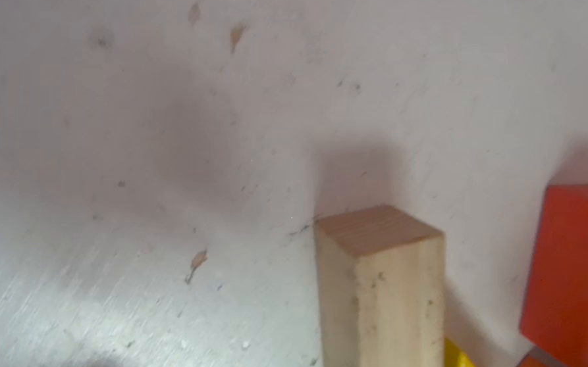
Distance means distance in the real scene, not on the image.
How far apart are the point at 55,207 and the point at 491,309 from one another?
0.533 ft

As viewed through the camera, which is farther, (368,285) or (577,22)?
(577,22)

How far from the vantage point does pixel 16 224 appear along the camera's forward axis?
112 millimetres

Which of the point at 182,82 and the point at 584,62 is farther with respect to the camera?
the point at 584,62

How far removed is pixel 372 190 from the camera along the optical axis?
0.147 metres

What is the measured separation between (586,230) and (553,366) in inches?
2.83

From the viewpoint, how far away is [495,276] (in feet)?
0.581

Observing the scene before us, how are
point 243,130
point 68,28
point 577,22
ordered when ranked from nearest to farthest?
point 68,28 < point 243,130 < point 577,22

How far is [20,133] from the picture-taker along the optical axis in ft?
0.355

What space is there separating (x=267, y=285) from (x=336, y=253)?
1.06 inches

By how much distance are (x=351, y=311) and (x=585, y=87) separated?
0.122 metres

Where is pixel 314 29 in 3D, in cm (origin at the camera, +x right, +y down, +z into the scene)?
(0.6, -4.1, 12.9)

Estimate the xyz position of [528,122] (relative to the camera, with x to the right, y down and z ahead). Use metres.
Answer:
(0.084, -0.020, 0.165)

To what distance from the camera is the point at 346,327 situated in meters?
0.129

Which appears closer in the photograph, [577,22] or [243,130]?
[243,130]

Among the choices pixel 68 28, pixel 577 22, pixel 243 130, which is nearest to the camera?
pixel 68 28

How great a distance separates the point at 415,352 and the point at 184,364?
71 millimetres

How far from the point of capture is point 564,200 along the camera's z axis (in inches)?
6.62

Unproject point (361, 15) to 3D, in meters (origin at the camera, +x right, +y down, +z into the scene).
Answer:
(0.020, -0.046, 0.134)

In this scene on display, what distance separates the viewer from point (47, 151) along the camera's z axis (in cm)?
11.1

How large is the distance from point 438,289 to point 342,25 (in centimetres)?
7.7

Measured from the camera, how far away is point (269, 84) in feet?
0.420

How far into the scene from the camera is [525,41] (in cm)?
15.6
